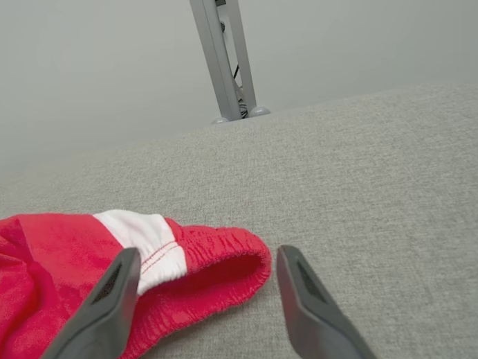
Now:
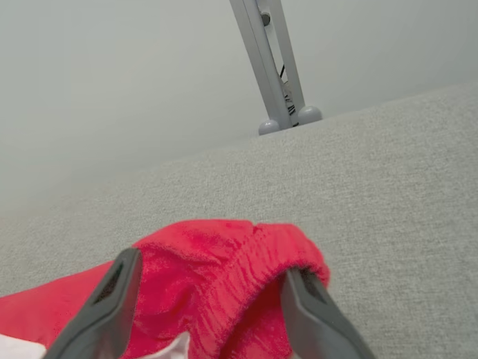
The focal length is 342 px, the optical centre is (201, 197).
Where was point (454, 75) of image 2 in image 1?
[394, 88]
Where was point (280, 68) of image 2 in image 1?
[234, 68]
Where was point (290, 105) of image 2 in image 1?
[242, 108]
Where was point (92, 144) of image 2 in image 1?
[32, 130]
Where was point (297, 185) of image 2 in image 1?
[249, 167]
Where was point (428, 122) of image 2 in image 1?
[375, 115]
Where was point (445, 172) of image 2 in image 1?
[392, 158]
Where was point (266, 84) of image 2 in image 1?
[220, 83]
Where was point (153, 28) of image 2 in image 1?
[108, 11]
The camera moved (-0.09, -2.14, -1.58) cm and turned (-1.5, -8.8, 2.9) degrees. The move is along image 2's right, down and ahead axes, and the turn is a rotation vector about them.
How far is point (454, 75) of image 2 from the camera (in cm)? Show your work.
Match in image 1: (394, 88)
Lens distortion: too large to triangulate
Estimated depth ≈ 48.3 cm
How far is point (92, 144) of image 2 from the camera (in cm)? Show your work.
Match in image 1: (32, 130)
Lens distortion: small
Without the rotation = (32, 130) rotated by (1.5, 8.8, -2.9) degrees = (89, 132)
Disparity in y = 132 − 144 = -12 px
Pixels from centre = 132 − 197 = -65 px
Depth = (focal length × move down − pixels from centre × move ahead) / disparity = (342 × (-2.14) − (-65) × (-1.58)) / (-12) = (-731.88 − 102.7) / (-12) = -834.58 / (-12) = 69.5 cm
